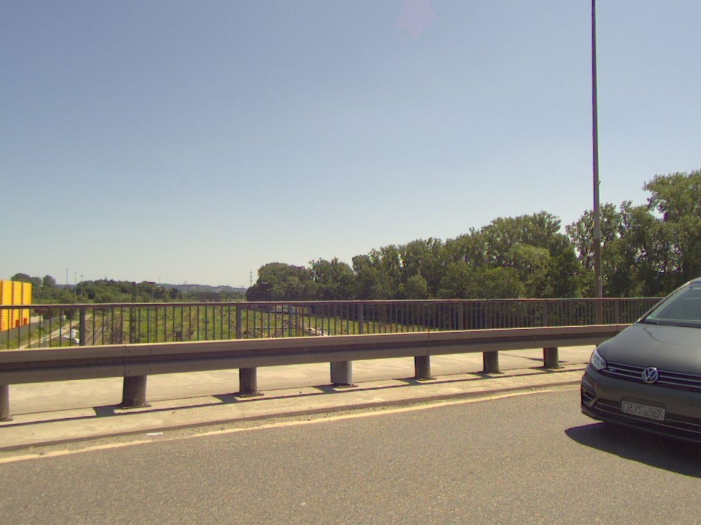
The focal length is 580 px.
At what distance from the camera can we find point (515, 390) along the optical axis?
7727mm

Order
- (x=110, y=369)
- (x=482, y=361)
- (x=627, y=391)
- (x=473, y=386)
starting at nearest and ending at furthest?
(x=110, y=369) < (x=627, y=391) < (x=473, y=386) < (x=482, y=361)

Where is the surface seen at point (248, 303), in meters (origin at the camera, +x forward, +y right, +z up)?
(9.64, -1.71, -0.66)

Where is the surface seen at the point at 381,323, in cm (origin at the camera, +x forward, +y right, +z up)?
(1129, 56, -112)

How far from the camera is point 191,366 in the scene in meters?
6.04

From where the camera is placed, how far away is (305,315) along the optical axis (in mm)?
10302

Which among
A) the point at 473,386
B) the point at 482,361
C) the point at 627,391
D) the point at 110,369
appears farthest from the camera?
the point at 482,361

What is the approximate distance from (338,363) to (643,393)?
331 cm

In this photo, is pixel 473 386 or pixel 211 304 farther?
pixel 211 304

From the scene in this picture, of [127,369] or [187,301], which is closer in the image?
[127,369]

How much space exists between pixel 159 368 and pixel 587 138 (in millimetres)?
12713

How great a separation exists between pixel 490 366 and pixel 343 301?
3.02 m

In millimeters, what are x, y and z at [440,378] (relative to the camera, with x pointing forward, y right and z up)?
(8098, 1202, -1521)

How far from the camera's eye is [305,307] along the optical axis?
33.9ft

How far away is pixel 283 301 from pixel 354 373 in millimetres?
2169

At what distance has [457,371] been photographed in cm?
878

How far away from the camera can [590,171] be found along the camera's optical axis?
1536 cm

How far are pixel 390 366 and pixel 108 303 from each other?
4.36m

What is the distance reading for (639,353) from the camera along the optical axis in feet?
19.5

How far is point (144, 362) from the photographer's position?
575 centimetres

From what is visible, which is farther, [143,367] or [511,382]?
[511,382]

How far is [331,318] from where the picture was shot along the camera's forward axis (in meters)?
10.6

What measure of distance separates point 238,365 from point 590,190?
11.9 m
